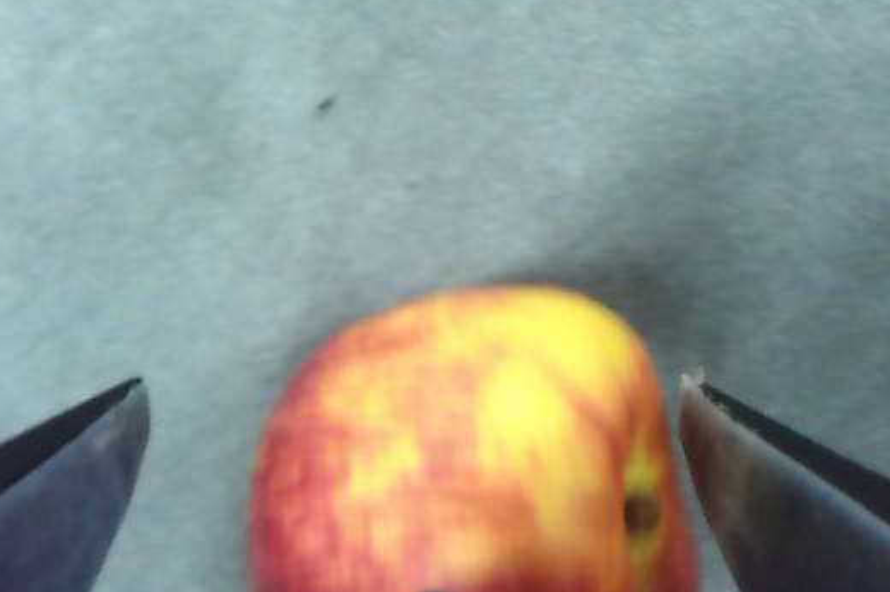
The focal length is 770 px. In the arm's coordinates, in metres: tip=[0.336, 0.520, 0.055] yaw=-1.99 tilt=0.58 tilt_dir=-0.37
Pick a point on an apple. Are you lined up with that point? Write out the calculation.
Apple: pixel (481, 478)
Going straight down, the gripper lands at: (423, 399)
Error right in the picture ≈ 0.009 m
Error up in the picture ≈ -0.010 m
Picture right, in the arm's axes = (cos(yaw), sin(yaw)) = (cos(-1.99), sin(-1.99)) = (-0.407, -0.913)
Picture up, in the arm's axes = (-sin(yaw), cos(yaw)) = (0.913, -0.407)
Move = error right * picture right + error up * picture up = 0.009 * (-0.407, -0.913) + (-0.010) * (0.913, -0.407) = (-0.013, -0.004) m
New position = tip + move = (0.336, 0.520) + (-0.013, -0.004) = (0.323, 0.516) m
Length of the move = sqrt((-0.013)^2 + (-0.004)^2) = 0.014 m
Lined up (within 0.02 m)? 0.014 < 0.02, so yes
